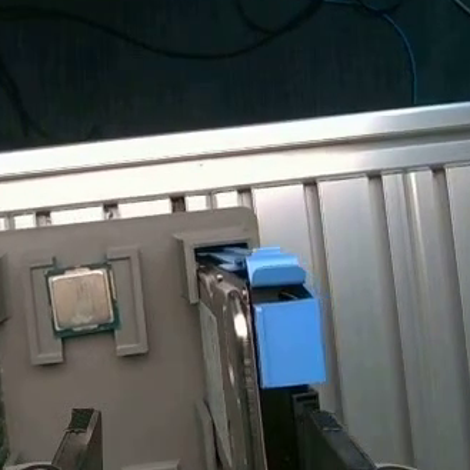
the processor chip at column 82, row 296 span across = 3.5cm.
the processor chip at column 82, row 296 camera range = 31.1cm.
